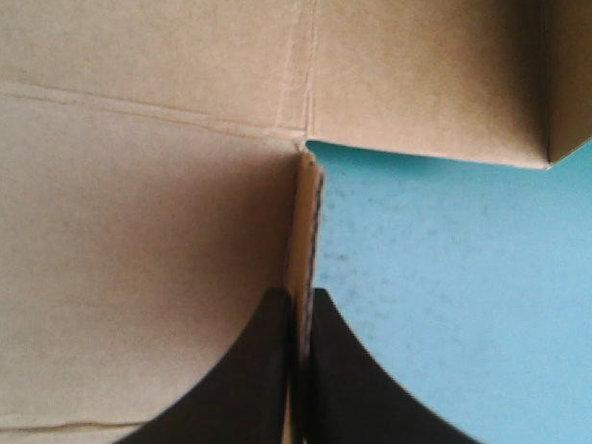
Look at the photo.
Prompt: Work out which of pixel (11, 207) and pixel (489, 326) is closer to the camera.
Response: pixel (11, 207)

Prompt: dist pixel (346, 376) to pixel (525, 329)?
Response: 19.4 cm

Prompt: What depth would a depth sensor at the camera report for pixel (62, 264)?
Response: 15.5 cm

Prompt: From the camera, how far is pixel (346, 376)?
Response: 8.1 cm

Prompt: Give the depth of pixel (394, 175) relative to the camera.
Response: 20.8 cm

Prompt: In this picture, how far from the camera is pixel (525, 329)?
Response: 24.2 cm

